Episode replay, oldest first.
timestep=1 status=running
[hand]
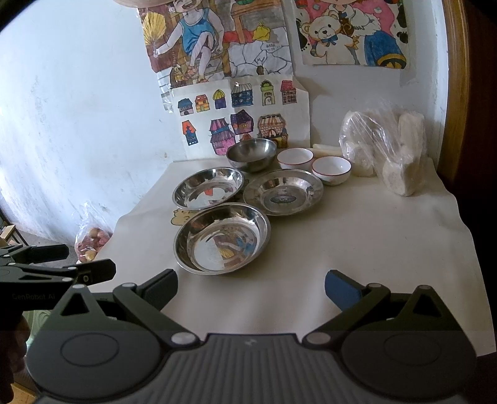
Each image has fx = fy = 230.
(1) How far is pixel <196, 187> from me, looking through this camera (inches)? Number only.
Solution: 22.0
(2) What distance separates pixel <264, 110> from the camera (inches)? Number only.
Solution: 22.0
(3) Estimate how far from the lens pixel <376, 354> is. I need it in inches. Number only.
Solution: 1.7
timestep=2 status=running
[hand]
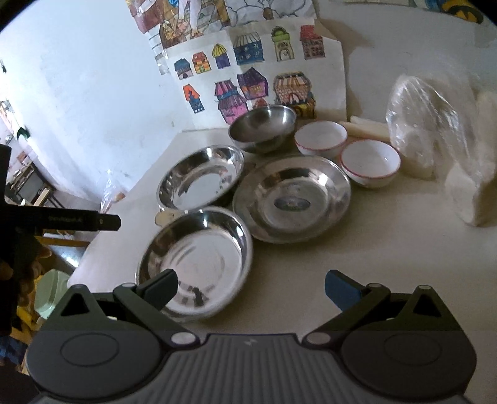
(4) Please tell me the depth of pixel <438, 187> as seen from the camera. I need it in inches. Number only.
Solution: 9.9
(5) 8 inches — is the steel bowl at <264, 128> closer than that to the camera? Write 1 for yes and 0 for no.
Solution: 0
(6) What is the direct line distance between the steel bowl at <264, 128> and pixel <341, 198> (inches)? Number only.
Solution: 8.5
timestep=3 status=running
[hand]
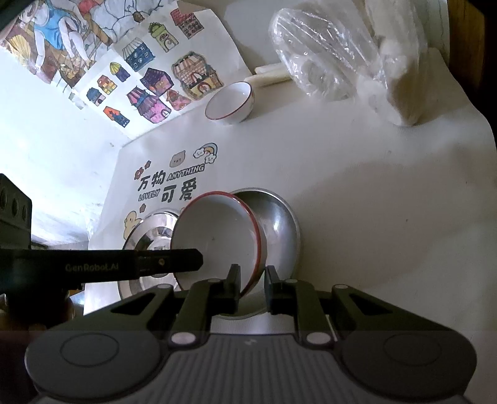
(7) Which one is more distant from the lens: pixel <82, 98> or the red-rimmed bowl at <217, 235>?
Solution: pixel <82, 98>
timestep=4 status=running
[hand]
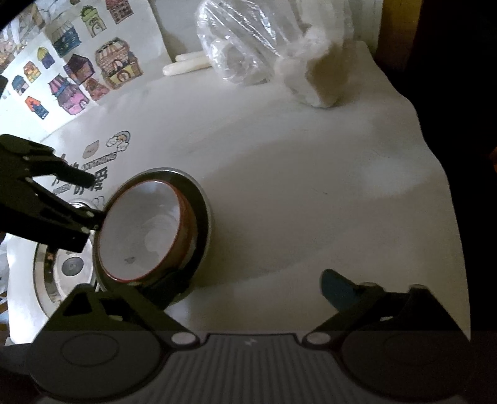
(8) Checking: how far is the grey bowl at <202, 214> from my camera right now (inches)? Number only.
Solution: 6.9
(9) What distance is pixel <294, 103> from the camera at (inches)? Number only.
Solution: 10.6
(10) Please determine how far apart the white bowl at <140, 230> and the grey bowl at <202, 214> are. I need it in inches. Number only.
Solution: 2.7
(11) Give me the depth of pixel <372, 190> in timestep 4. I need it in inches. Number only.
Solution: 8.3
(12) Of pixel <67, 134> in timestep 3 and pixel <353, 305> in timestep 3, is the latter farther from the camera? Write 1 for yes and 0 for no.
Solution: 0
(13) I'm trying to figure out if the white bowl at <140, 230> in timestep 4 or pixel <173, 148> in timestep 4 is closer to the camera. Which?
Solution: white bowl at <140, 230> in timestep 4
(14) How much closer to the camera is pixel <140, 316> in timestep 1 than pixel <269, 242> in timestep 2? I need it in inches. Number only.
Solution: 9.0
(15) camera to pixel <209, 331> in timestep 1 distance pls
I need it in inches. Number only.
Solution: 11.1
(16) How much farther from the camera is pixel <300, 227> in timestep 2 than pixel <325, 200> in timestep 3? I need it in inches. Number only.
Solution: 1.7
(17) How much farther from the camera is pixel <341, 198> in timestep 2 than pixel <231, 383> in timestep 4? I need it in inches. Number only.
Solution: 9.4
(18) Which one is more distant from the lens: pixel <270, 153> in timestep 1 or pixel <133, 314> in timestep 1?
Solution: pixel <270, 153> in timestep 1
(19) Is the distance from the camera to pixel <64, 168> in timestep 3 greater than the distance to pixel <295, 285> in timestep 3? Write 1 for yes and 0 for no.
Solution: 1
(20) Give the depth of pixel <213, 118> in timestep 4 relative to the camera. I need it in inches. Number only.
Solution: 11.3
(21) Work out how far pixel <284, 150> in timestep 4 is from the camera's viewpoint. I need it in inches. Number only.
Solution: 9.7
